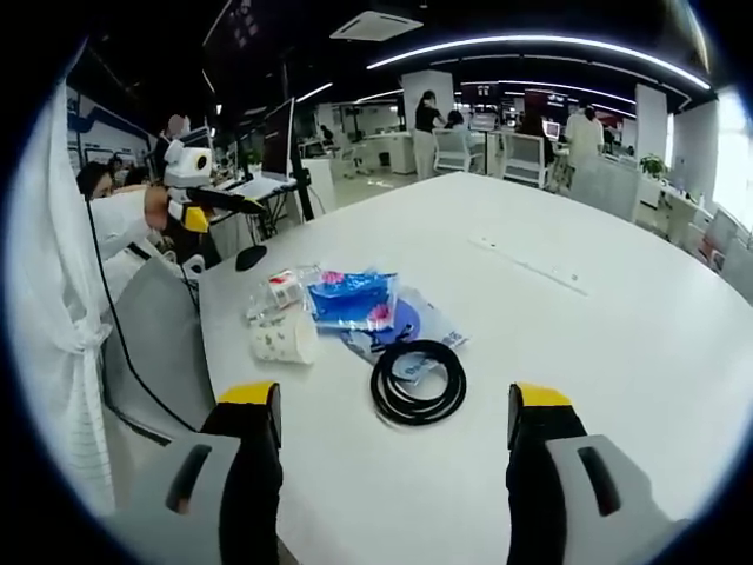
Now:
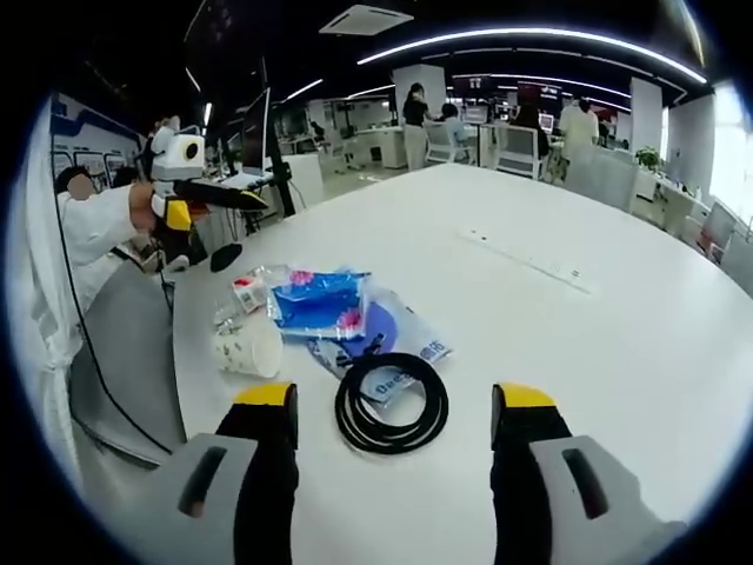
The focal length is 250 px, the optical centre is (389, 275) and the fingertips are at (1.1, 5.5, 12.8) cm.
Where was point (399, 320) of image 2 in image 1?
[421, 314]
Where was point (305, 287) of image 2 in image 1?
[336, 286]
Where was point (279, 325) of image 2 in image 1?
[314, 318]
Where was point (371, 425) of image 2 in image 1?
[401, 401]
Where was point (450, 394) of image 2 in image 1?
[467, 374]
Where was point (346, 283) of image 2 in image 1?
[376, 282]
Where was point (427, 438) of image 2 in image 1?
[449, 410]
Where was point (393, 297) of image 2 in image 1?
[416, 294]
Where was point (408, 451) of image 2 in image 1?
[433, 422]
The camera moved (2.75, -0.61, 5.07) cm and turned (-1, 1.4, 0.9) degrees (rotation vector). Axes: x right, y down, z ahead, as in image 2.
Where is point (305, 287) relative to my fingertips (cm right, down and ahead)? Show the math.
In image 1: (336, 286)
Lens distortion: too large to triangulate
Estimated depth ≈ 33.6 cm
Right of the camera ≈ -11.8 cm
Down from the camera ≈ 1.8 cm
From the fingertips = (right, down, depth) − fingertips = (-11.8, 1.8, 33.6) − (1.1, 5.5, 12.8) = (-12.9, -3.7, 20.8) cm
Between the fingers? no
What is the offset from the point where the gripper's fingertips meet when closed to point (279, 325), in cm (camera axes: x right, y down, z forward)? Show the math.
In image 1: (314, 318)
Lens distortion: too large to triangulate
Estimated depth ≈ 30.9 cm
Right of the camera ≈ -14.8 cm
Down from the camera ≈ 6.8 cm
From the fingertips = (right, down, depth) − fingertips = (-14.8, 6.8, 30.9) − (1.1, 5.5, 12.8) = (-15.9, 1.3, 18.1) cm
Between the fingers? no
